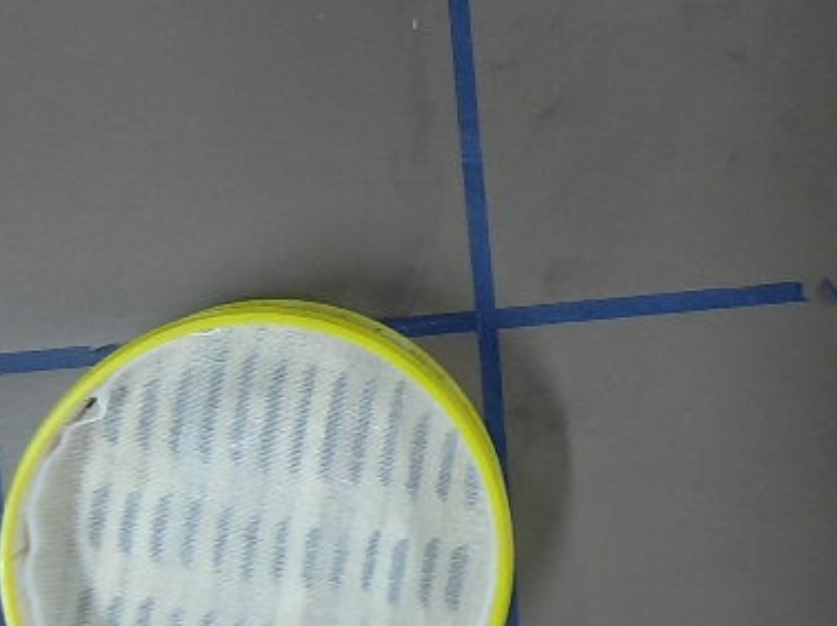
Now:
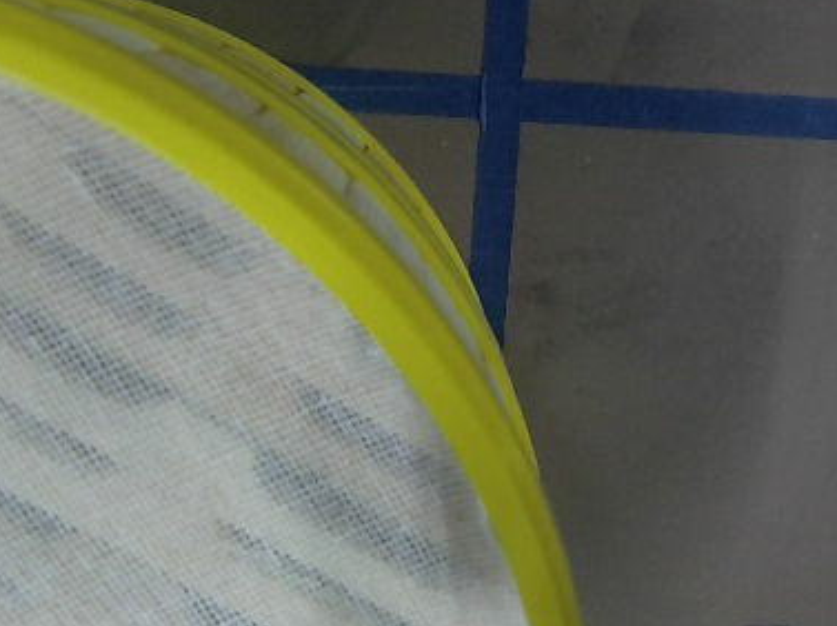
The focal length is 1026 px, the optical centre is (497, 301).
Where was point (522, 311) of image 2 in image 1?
[513, 424]
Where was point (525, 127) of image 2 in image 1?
[499, 331]
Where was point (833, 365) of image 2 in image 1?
[684, 431]
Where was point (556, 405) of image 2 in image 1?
[539, 472]
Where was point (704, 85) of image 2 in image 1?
[585, 298]
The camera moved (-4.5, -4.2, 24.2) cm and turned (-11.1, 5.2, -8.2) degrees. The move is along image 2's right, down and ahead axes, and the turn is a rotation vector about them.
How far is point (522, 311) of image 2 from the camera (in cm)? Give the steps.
Match in image 1: (513, 424)
Lens distortion: small
Without the rotation = (513, 424) rotated by (11.1, -5.2, 8.2) degrees = (416, 219)
Shift in x = 416 - 522 = -106 px
Pixels from centre = 416 - 497 = -81 px
Depth = (focal length * move right - pixels from centre * move ahead) / shift = (1026 * (-4.5) - (-81) * 24.2) / (-106) = (-4617 - (-1960.2)) / (-106) = -2656.8 / (-106) = 25.1 cm
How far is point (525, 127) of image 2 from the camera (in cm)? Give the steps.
Match in image 1: (499, 331)
Lens distortion: small
Without the rotation = (499, 331) rotated by (11.1, -5.2, 8.2) degrees = (415, 124)
Shift in x = 415 - 525 = -110 px
Pixels from centre = 415 - 497 = -82 px
Depth = (focal length * move right - pixels from centre * move ahead) / shift = (1026 * (-4.5) - (-82) * 24.2) / (-110) = (-4617 - (-1984.4)) / (-110) = -2632.6 / (-110) = 23.9 cm
